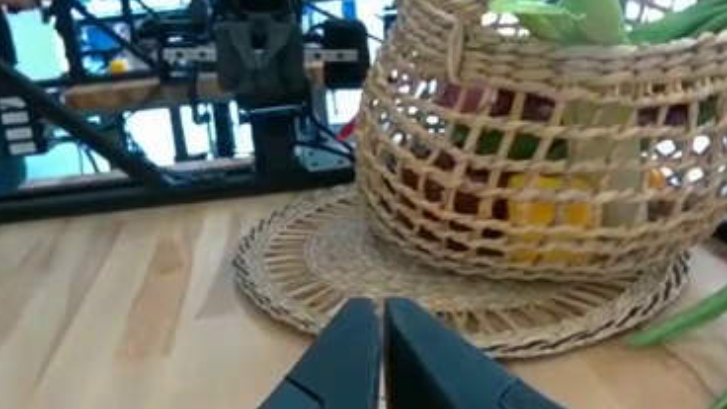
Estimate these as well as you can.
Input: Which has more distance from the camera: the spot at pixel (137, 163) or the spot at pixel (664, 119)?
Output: spot at pixel (137, 163)
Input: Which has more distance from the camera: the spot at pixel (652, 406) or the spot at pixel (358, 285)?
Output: spot at pixel (358, 285)
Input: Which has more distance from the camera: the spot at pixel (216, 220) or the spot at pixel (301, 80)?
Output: spot at pixel (216, 220)
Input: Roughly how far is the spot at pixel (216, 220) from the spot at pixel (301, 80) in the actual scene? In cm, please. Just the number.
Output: 18.3
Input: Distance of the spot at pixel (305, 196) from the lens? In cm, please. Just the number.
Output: 67.6
